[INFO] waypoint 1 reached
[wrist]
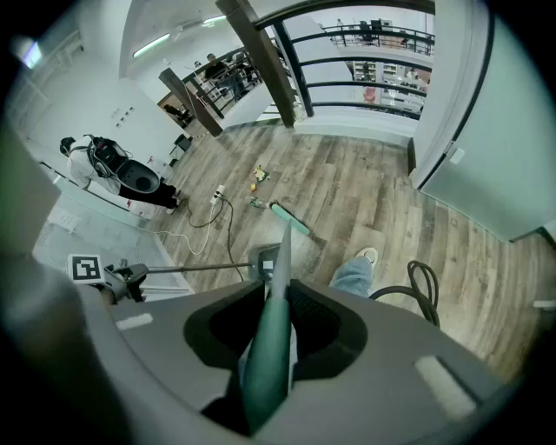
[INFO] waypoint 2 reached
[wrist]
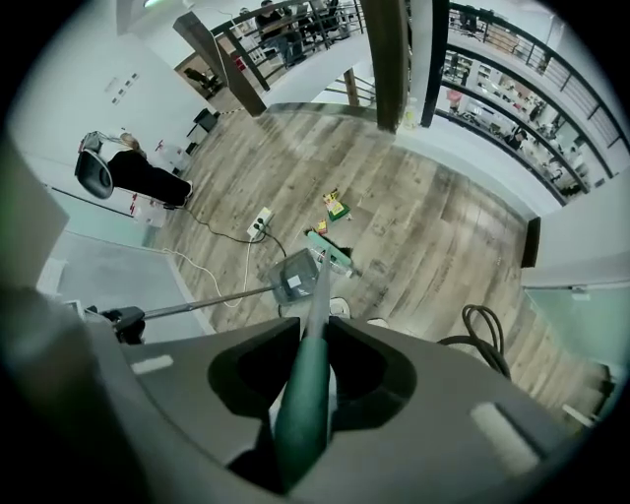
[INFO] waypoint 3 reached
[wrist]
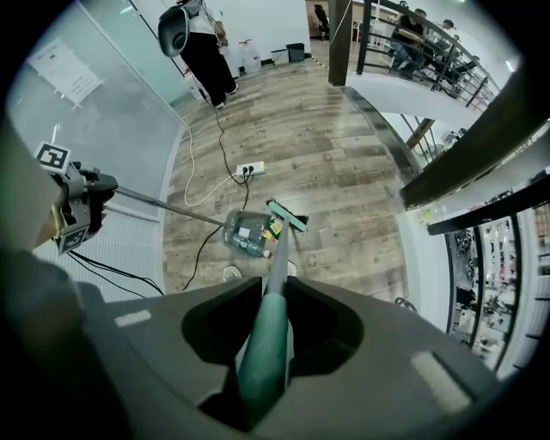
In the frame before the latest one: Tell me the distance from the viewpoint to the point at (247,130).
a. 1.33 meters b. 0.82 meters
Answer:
a
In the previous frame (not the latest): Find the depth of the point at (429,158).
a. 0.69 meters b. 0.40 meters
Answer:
a
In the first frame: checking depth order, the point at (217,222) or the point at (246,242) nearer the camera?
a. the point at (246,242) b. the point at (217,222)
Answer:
a
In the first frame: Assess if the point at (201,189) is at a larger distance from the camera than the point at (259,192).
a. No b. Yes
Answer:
b
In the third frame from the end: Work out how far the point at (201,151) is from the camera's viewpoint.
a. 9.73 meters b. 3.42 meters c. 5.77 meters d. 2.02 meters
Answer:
d
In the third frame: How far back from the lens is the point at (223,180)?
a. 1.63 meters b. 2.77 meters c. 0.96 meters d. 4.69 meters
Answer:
c
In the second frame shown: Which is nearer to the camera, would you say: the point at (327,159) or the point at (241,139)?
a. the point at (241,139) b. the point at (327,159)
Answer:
b
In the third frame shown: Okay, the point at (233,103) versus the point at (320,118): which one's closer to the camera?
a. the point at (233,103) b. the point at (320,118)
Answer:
b
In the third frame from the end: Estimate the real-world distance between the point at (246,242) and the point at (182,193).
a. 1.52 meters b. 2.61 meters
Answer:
a
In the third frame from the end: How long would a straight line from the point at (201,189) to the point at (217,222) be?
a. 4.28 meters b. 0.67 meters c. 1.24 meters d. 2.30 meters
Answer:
b
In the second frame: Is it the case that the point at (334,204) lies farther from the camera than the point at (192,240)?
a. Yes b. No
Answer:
b
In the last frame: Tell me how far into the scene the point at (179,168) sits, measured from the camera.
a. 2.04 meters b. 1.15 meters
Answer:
b
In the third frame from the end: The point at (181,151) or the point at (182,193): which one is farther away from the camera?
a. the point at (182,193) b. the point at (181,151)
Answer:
b
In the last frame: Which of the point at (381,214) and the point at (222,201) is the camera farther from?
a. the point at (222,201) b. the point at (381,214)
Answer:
a
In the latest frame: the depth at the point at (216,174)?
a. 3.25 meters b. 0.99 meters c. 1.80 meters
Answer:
b
